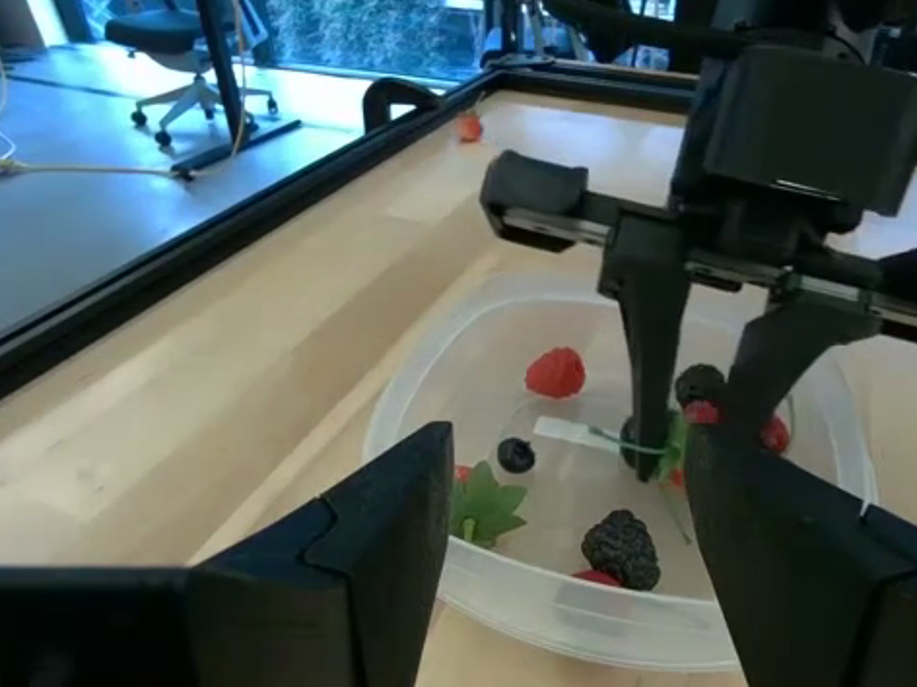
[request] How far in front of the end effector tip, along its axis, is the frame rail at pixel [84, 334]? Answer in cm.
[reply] Around 20.9 centimeters to go.
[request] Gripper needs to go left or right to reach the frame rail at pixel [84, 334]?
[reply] Left.
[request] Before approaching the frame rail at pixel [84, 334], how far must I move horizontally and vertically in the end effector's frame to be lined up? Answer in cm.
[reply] Move 23.6 centimeters left and 5.1 centimeters down.
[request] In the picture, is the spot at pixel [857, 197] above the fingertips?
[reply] Yes.
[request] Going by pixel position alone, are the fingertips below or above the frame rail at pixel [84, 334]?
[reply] In the image, the fingertips are below the frame rail at pixel [84, 334].
